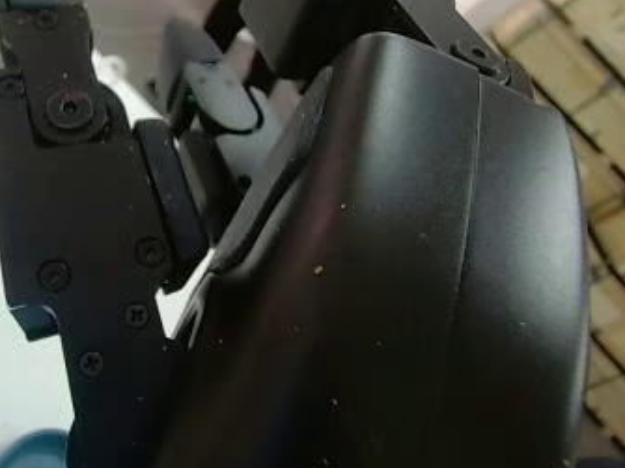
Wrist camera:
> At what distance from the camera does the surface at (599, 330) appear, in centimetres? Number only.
285.7
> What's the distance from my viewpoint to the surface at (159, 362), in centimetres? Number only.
6.8
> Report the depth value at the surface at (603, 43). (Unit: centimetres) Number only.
255.4
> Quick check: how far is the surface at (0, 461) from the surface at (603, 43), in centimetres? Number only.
281.4
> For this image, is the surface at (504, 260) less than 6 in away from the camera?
yes
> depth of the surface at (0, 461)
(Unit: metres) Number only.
0.244
